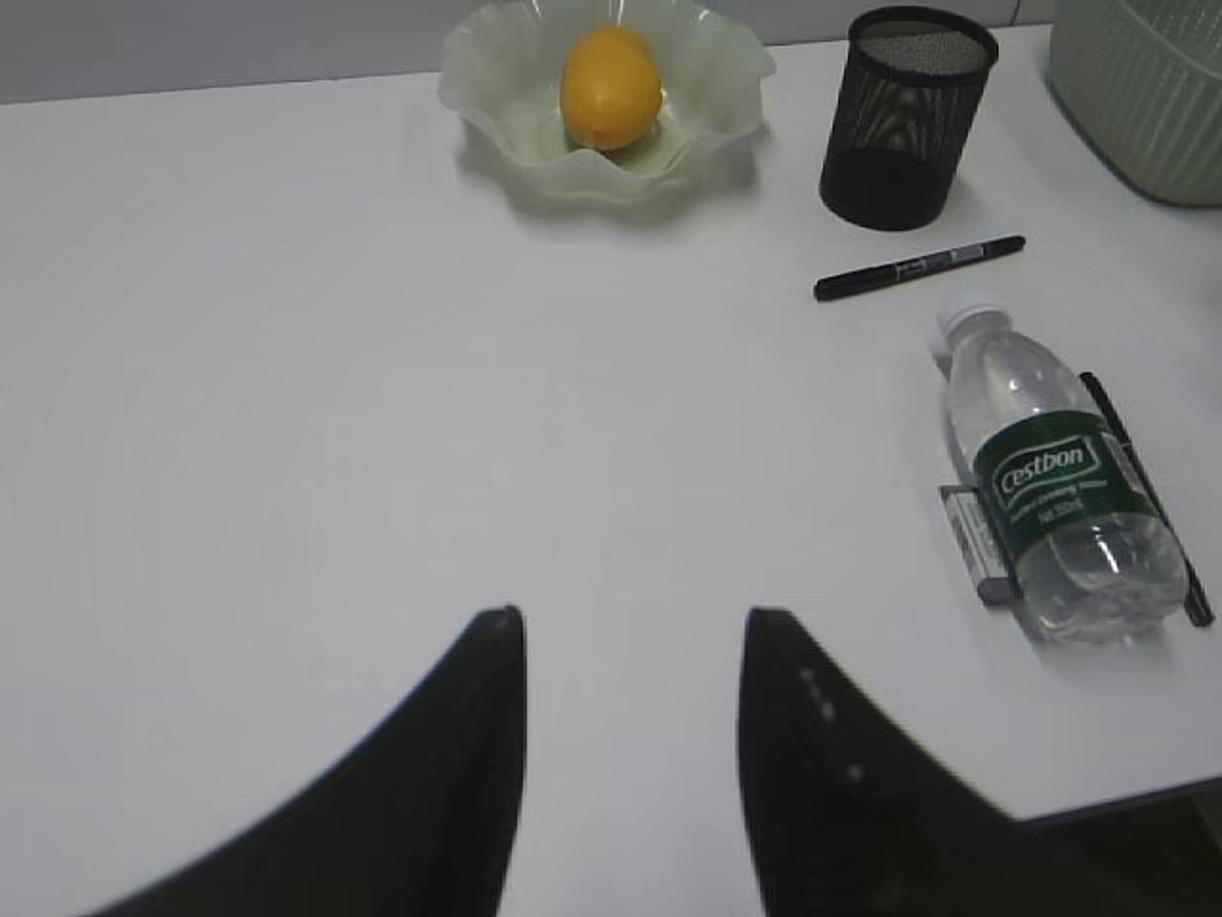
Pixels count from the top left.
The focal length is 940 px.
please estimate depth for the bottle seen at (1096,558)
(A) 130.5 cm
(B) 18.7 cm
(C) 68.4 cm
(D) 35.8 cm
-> D
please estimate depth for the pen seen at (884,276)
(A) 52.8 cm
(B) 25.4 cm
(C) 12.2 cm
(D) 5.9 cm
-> A
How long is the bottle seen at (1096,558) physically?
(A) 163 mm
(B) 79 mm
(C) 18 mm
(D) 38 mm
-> A
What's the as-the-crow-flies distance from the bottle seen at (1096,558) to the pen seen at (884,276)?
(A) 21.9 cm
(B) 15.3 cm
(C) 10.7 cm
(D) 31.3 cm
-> A
